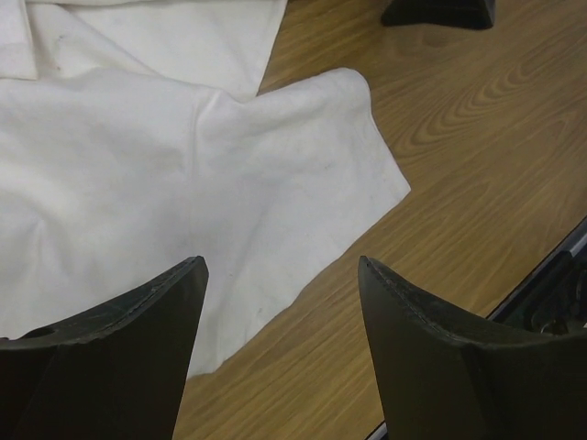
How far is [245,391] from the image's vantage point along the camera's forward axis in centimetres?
23.4

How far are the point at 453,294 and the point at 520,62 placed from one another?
0.25m

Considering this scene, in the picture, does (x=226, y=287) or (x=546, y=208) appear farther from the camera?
(x=546, y=208)

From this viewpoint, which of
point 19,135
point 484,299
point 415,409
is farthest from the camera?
point 484,299

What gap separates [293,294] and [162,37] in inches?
7.05

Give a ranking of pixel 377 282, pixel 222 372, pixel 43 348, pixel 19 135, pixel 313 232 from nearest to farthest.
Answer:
pixel 43 348
pixel 377 282
pixel 19 135
pixel 222 372
pixel 313 232

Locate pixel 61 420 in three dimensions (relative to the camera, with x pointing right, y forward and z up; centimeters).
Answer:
(-4.1, 6.2, -3.4)

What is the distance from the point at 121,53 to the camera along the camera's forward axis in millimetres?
195

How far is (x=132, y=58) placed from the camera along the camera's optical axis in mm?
197

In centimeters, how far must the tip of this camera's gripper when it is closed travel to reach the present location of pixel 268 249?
8.7

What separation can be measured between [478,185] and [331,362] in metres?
0.21

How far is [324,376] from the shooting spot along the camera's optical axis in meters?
0.26

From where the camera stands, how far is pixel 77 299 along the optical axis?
0.19 metres

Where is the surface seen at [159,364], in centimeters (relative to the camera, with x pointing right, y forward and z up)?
(-3.8, 9.9, -3.9)

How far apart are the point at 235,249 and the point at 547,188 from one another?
35.5cm

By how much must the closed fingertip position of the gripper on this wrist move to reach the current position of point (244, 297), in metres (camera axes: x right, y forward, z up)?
(-0.027, 0.079, -0.030)

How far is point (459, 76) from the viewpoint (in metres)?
0.32

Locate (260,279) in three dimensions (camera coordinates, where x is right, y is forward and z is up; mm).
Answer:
(-23, 234, -35)

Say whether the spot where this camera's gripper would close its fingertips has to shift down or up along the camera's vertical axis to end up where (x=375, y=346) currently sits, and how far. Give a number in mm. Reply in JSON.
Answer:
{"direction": "down", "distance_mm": 25}

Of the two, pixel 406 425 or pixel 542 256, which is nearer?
pixel 406 425

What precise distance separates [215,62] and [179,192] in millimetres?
84

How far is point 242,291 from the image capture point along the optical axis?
0.747ft

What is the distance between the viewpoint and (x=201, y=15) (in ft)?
0.71

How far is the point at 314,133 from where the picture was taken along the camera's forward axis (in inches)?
9.54

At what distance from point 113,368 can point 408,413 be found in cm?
6.9

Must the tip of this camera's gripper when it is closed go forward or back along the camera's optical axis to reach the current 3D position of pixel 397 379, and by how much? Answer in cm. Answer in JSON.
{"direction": "back", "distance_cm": 5.4}

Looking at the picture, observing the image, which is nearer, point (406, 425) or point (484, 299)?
point (406, 425)
